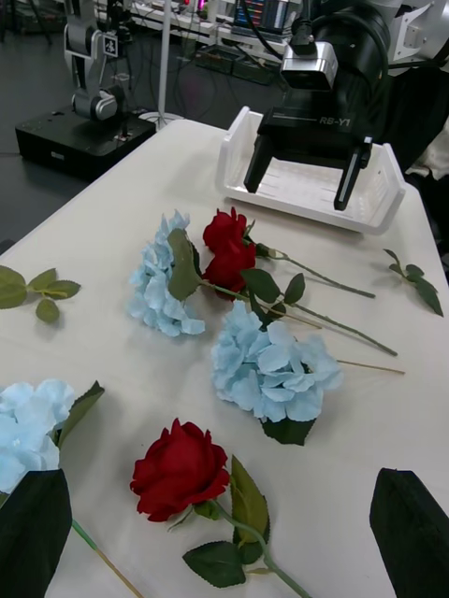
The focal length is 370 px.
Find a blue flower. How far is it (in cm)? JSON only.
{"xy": [275, 375], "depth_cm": 36.4}
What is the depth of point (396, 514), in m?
0.094
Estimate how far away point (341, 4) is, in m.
0.342
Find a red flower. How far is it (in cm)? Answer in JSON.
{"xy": [184, 465], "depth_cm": 31.2}
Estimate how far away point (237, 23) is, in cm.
255.6
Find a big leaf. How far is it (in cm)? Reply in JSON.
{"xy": [215, 563], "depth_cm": 30.4}
